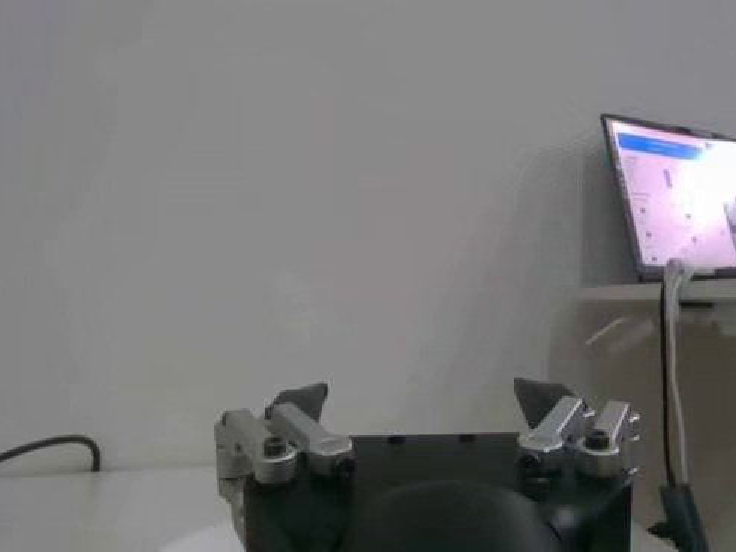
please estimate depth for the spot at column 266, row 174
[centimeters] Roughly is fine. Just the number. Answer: 62
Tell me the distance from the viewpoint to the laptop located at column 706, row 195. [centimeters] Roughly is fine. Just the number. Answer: 71
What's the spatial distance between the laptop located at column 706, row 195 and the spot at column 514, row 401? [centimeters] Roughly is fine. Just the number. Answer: 43
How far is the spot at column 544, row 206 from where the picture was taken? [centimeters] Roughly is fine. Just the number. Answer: 71
